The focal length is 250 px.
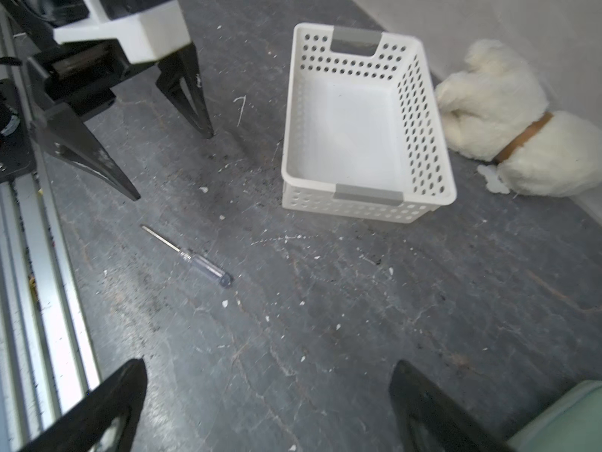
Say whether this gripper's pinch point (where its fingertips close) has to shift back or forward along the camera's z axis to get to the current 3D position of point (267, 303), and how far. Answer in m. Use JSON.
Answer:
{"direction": "forward", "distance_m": 0.220}

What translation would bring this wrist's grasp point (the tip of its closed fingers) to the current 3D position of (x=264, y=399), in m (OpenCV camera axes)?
(-0.032, 0.126, 0.180)

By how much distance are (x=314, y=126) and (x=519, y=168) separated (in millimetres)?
296

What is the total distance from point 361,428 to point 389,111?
45.5cm

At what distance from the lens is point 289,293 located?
32.4cm

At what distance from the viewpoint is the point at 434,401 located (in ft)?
0.258

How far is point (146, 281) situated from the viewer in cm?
30.3

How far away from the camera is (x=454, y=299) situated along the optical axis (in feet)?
1.172

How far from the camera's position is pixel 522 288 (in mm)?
378

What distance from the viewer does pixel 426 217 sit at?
1.324 ft

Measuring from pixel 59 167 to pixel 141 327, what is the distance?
267 mm

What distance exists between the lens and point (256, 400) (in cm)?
27.3

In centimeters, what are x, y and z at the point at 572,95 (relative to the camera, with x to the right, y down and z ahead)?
(40.7, -18.4, 42.6)

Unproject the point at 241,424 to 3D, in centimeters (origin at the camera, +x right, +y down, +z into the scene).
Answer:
(-6.4, 19.5, 26.3)

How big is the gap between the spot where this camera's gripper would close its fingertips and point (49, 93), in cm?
22.8

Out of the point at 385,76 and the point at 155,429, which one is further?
the point at 385,76

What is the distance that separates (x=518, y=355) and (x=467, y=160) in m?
0.280

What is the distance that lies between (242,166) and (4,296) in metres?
0.335

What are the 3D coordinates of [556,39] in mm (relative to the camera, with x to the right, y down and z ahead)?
(374, -257, 413)

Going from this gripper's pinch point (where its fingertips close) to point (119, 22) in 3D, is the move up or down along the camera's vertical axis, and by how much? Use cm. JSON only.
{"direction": "up", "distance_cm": 15.0}

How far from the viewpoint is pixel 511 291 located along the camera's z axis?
374 mm

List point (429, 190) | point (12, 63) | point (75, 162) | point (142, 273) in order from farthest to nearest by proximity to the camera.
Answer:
point (12, 63) > point (429, 190) > point (142, 273) > point (75, 162)

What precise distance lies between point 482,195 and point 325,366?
1.160 ft

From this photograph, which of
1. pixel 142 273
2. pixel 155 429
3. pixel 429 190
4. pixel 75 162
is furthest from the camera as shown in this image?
pixel 429 190

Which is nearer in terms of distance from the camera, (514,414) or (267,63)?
(514,414)

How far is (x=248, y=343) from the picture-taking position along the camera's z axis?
29.4cm

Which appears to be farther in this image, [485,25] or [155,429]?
[485,25]
